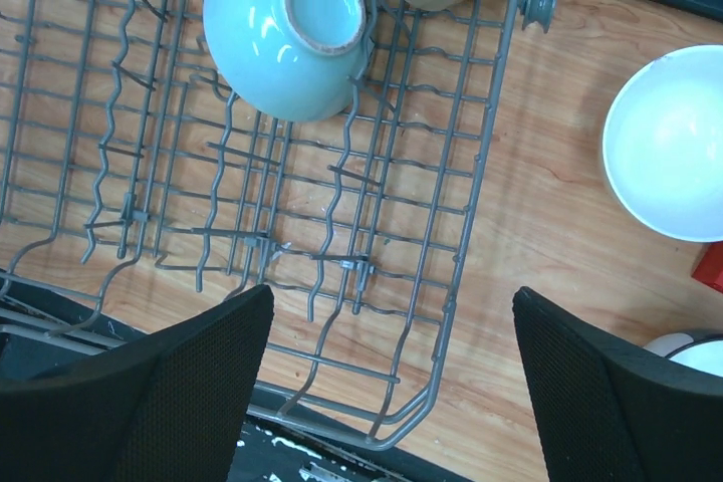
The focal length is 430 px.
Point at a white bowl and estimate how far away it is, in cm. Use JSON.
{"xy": [709, 131], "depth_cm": 29.3}
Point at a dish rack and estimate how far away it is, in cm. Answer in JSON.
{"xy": [112, 198], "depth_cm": 37.9}
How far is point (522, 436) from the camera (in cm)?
33.7
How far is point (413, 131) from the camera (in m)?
0.341
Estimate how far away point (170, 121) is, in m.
0.369
